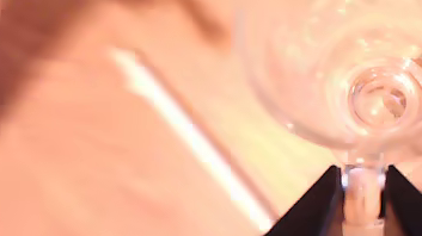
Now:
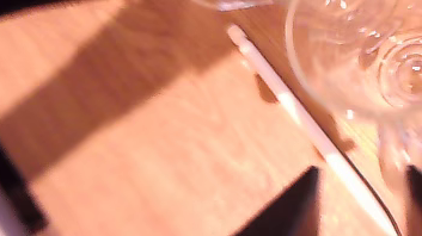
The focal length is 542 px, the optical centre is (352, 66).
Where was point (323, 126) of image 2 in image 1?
[218, 145]
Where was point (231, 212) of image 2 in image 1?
[139, 232]
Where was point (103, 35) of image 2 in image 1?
out of view
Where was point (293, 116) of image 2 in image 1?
[188, 137]
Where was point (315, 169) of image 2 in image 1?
on the gripper
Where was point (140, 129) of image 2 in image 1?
[45, 156]
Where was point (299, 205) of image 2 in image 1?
on the gripper
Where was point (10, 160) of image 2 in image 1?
out of view
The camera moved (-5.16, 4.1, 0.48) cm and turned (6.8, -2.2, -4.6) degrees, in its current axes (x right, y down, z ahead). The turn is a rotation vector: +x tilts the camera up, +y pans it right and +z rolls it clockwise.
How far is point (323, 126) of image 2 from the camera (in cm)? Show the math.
In image 1: (218, 145)
Lens distortion: small
Without the rotation = (218, 145) rotated by (-6.8, 2.2, 4.6) degrees = (228, 201)
Shift in x = 228 − 323 = -95 px
Pixels from centre = 228 − 352 = -124 px
Depth = (focal length × move right − pixels from centre × move ahead) / shift = (542 × (-5.16) − (-124) × 0.48) / (-95) = (-2796.72 − (-59.52)) / (-95) = -2737.2 / (-95) = 28.8 cm
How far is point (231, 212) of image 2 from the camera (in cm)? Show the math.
In image 1: (139, 232)
Lens distortion: small
Without the rotation = (139, 232) rotated by (-6.8, 2.2, 4.6) degrees = (139, 284)
Shift in x = 139 − 231 = -92 px
Pixels from centre = 139 − 352 = -213 px
Depth = (focal length × move right − pixels from centre × move ahead) / shift = (542 × (-5.16) − (-213) × 0.48) / (-92) = (-2796.72 − (-102.24)) / (-92) = -2694.48 / (-92) = 29.3 cm
